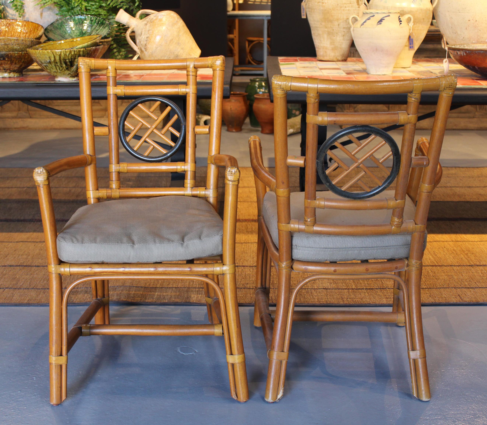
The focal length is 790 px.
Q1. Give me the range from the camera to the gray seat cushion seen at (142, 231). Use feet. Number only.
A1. 7.3

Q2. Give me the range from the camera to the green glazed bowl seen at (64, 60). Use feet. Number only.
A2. 9.7

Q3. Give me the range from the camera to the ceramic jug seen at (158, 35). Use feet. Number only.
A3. 10.4

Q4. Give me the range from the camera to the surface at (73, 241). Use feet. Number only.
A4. 7.2

